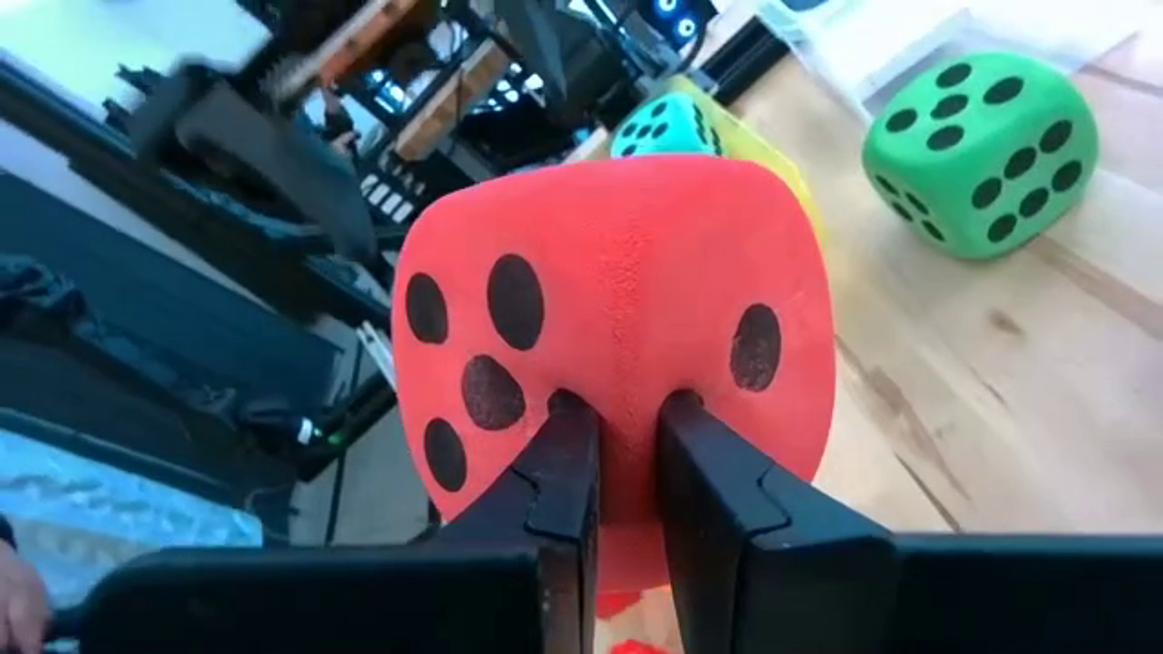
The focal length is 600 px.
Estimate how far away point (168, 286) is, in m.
2.969
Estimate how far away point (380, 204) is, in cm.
178.3
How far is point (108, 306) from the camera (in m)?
2.652
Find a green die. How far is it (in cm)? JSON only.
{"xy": [984, 135], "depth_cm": 28.0}
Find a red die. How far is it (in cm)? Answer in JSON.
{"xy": [611, 280], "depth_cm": 9.3}
